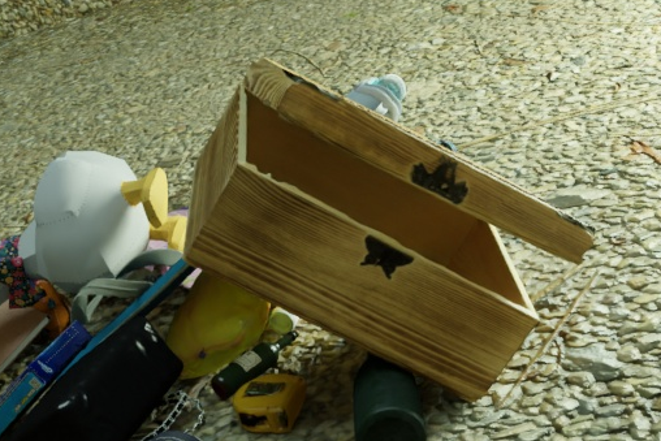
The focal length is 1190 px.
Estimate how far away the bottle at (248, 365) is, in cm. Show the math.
Opposite edges: (214, 391), (297, 333)
True size ≈ 9.6 cm
Size in pixels = √((297 - 214)² + (391 - 333)²) = 101 px
Depth = focal length × true size / size in pixels = 1190 × 9.6 / 101 = 113.1 cm
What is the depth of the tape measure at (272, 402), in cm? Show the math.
Opposite edges: (230, 399), (305, 399)
True size ≈ 6.6 cm
Size in pixels = 305 - 230 = 75 px
Depth = focal length × true size / size in pixels = 1190 × 6.6 / 75 = 104.7 cm
